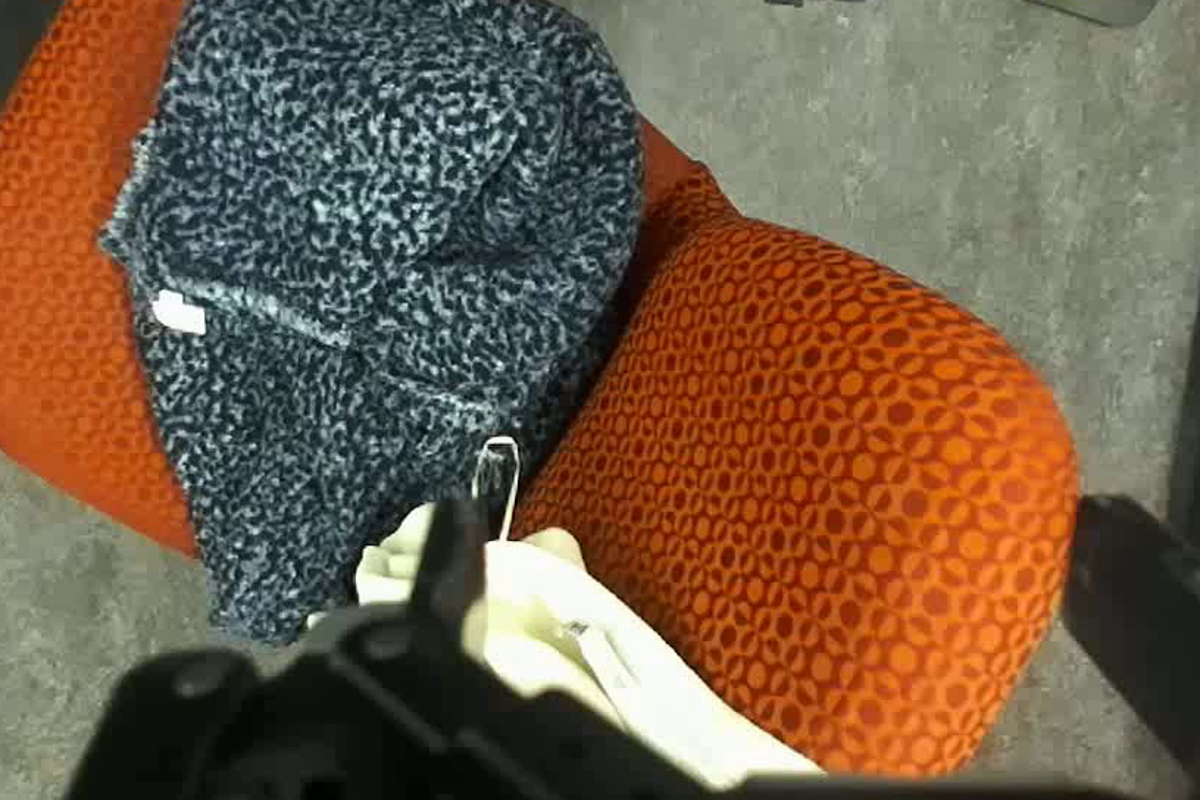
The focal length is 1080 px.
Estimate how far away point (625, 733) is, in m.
0.094
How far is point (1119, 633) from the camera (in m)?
0.143
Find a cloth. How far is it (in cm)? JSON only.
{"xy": [372, 227], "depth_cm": 69.0}
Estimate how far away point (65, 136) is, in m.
0.790
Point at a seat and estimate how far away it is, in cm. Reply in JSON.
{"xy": [803, 480], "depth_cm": 53.3}
